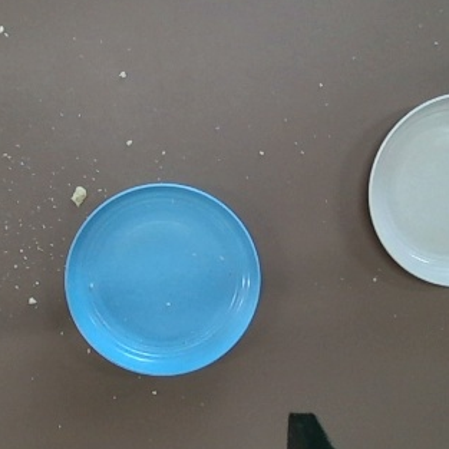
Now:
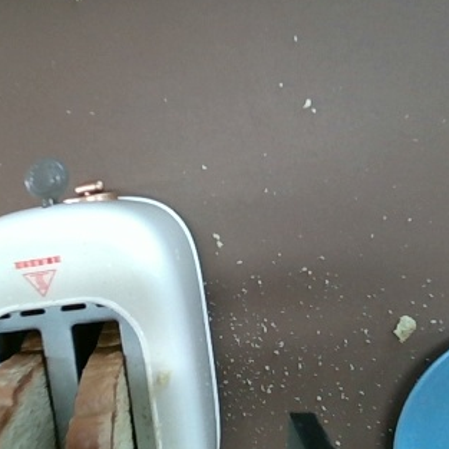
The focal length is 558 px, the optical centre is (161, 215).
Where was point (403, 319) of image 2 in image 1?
[78, 189]
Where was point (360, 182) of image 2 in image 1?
[43, 88]
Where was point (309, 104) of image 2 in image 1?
[2, 29]
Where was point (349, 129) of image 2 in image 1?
[33, 48]
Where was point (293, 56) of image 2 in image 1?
out of view
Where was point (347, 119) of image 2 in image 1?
[31, 41]
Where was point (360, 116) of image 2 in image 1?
[41, 39]
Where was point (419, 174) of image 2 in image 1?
[85, 81]
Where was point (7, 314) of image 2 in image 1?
out of view
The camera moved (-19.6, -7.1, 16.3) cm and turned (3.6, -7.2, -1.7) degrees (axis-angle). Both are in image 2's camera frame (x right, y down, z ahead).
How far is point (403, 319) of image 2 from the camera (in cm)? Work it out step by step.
Same point in image 1: (78, 189)
Lens distortion: small
With the camera's turn undone = (78, 189) rotated by (-3.6, 7.2, 1.7) degrees = (149, 223)
Parallax in x = 149 - 403 = -254 px
Pixels from centre = 149 - 161 = -12 px
Depth = (focal length * move right - pixels from centre * move ahead) / parallax = (558 * (-19.6) - (-12) * 16.3) / (-254) = (-10936.8 - (-195.6)) / (-254) = -10741.2 / (-254) = 42.3 cm
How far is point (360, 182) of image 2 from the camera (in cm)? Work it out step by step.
Same point in image 1: (43, 88)
Lens distortion: small
With the camera's turn undone = (43, 88) rotated by (-3.6, 7.2, 1.7) degrees = (119, 124)
Parallax in x = 119 - 360 = -241 px
Pixels from centre = 119 - 161 = -42 px
Depth = (focal length * move right - pixels from centre * move ahead) / parallax = (558 * (-19.6) - (-42) * 16.3) / (-241) = (-10936.8 - (-684.6)) / (-241) = -10252.2 / (-241) = 42.5 cm
